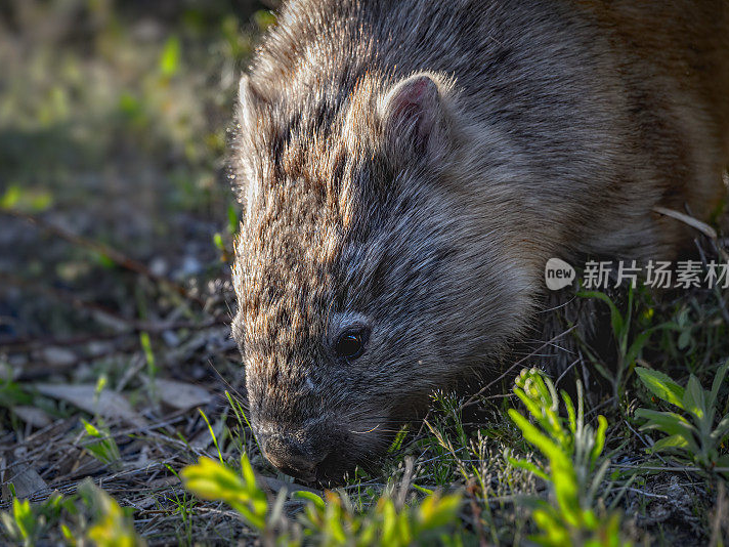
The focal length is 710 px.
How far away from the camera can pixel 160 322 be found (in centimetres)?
425

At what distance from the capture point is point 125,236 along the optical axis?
5.24 metres

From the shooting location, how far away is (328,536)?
175 centimetres

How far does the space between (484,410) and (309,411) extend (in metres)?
0.73

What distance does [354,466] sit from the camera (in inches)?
102

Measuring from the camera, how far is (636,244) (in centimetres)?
295

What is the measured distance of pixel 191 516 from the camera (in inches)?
91.8

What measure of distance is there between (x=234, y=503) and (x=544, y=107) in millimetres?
1901

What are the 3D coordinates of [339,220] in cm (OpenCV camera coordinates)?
(-9, -19, 254)

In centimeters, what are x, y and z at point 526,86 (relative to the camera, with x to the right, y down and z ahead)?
(64, -74, 282)

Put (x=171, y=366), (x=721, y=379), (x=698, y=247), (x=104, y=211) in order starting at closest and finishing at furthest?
1. (x=721, y=379)
2. (x=698, y=247)
3. (x=171, y=366)
4. (x=104, y=211)

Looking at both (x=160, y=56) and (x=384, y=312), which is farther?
(x=160, y=56)

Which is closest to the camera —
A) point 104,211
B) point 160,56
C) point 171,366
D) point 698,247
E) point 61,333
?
point 698,247

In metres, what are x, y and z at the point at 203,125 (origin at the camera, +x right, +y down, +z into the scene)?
(-1.19, -1.09, 5.22)

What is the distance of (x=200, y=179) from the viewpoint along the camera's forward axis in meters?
4.97

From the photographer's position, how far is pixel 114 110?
641cm

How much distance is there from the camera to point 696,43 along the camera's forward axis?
10.4 feet

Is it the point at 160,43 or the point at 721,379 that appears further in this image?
the point at 160,43

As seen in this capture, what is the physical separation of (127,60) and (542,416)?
6.30m

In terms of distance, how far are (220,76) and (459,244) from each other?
302cm

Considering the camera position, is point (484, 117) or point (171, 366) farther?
point (171, 366)

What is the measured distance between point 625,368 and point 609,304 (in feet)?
0.87

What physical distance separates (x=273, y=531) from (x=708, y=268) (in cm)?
216
